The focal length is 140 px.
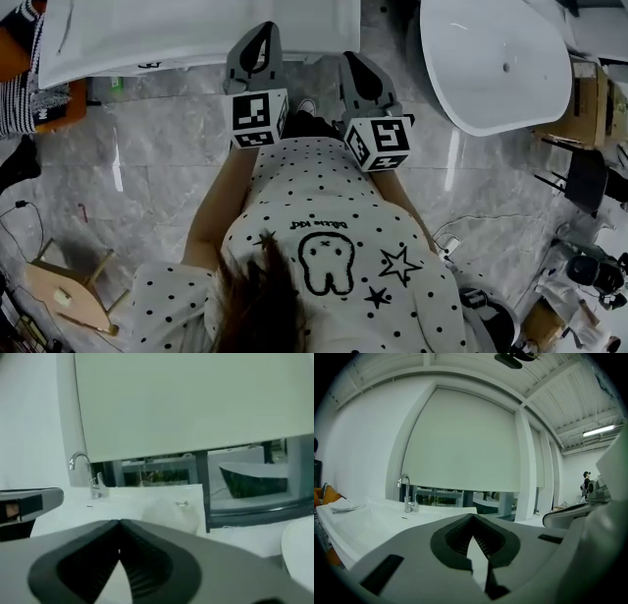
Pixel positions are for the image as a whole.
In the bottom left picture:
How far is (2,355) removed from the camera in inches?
27.66

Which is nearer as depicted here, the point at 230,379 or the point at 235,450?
the point at 230,379

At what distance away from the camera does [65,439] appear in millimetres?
769

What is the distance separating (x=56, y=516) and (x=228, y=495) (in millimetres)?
1365

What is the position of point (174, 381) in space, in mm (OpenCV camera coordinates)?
(116, -504, 656)

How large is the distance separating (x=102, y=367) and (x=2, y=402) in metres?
1.48

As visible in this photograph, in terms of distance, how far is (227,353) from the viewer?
0.55m

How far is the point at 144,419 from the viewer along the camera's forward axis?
757 mm

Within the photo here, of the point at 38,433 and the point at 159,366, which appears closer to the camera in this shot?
the point at 159,366

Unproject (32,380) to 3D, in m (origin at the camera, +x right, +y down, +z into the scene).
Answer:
(-0.989, -0.769, 0.680)

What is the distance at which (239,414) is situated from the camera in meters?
0.64

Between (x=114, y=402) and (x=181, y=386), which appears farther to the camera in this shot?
(x=114, y=402)

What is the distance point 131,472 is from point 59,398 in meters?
1.02

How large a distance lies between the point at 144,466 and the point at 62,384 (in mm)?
1073

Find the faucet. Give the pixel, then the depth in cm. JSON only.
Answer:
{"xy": [95, 489], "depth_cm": 67.7}

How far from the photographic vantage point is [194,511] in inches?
16.39

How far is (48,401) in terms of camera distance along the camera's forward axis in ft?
2.27

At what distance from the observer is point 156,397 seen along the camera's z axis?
0.70m
